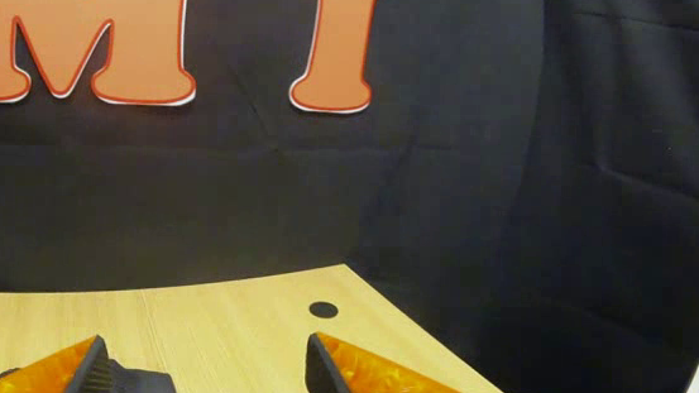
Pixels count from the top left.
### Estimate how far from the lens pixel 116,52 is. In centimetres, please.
Maybe 46.9 cm.

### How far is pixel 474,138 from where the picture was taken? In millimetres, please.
I'd say 928 mm.

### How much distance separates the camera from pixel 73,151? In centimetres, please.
Its depth is about 50.6 cm.

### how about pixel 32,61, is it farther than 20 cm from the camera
yes

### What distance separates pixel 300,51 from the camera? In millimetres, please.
About 628 mm.

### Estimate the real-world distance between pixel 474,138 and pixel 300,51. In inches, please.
~19.4 in

